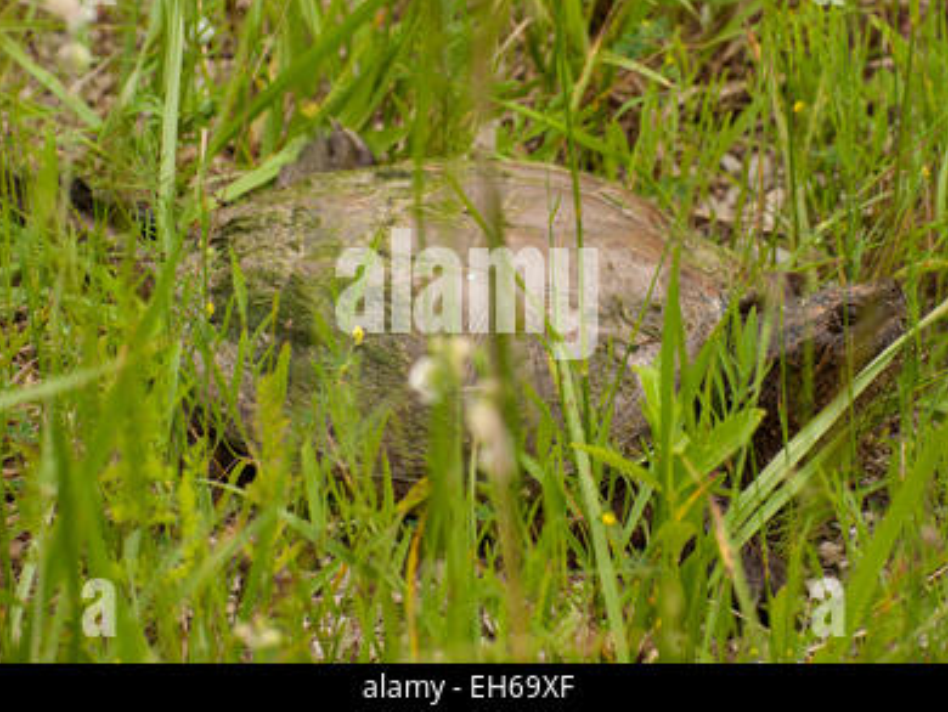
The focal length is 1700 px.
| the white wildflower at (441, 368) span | 30 mm. |
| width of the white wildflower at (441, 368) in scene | 17 mm. |
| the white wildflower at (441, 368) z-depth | 706 mm. |
